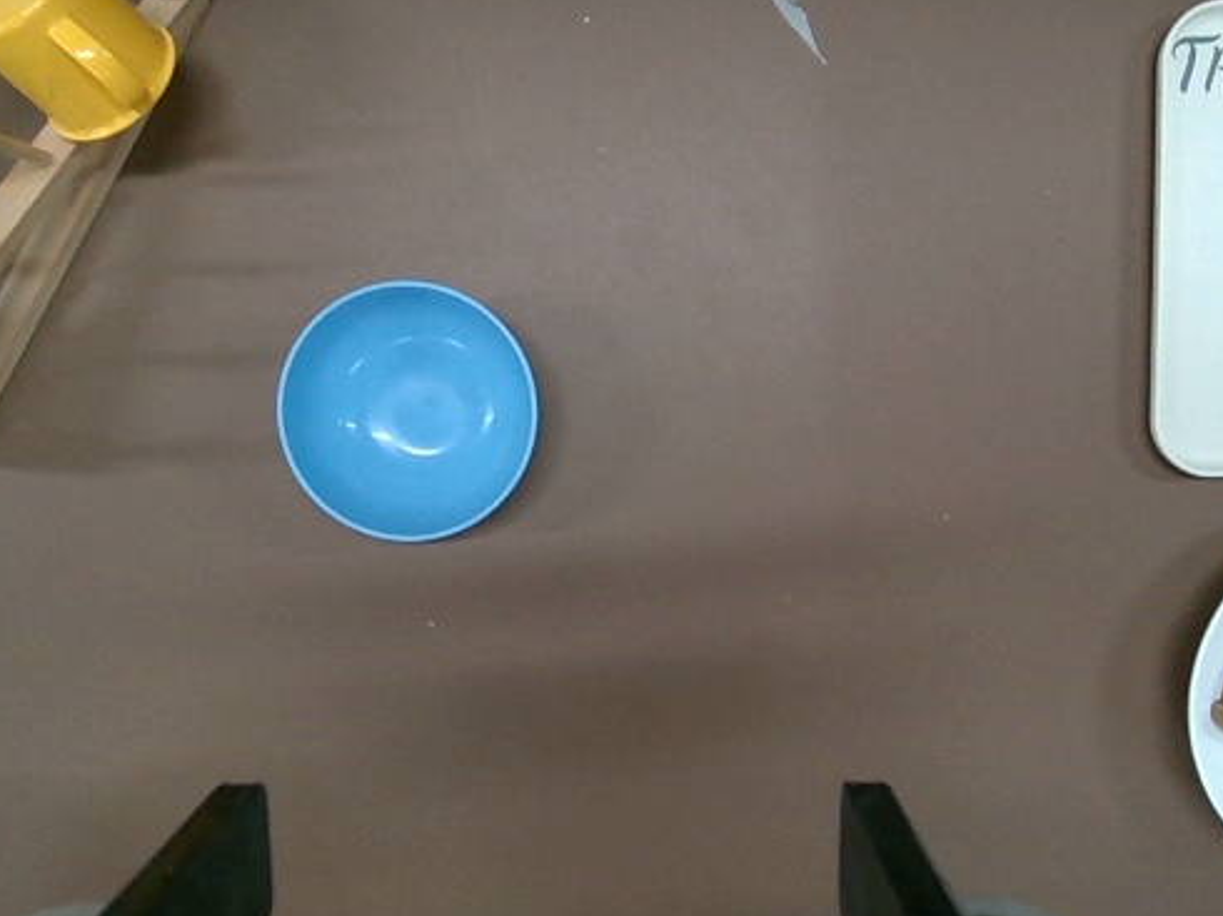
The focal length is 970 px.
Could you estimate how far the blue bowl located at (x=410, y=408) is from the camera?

Approximately 535 millimetres.

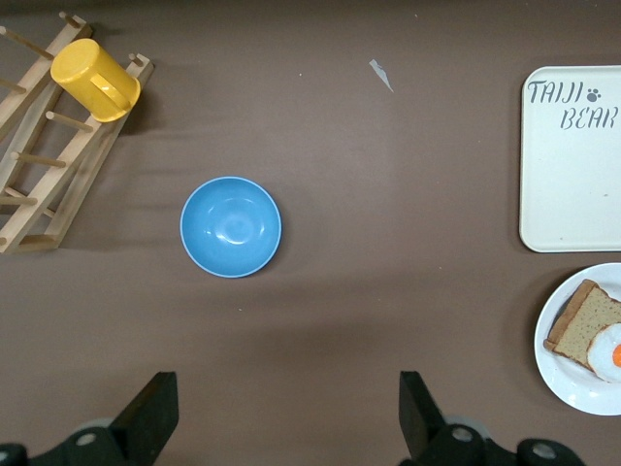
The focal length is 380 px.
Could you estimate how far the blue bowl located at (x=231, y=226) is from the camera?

Approximately 536 millimetres.

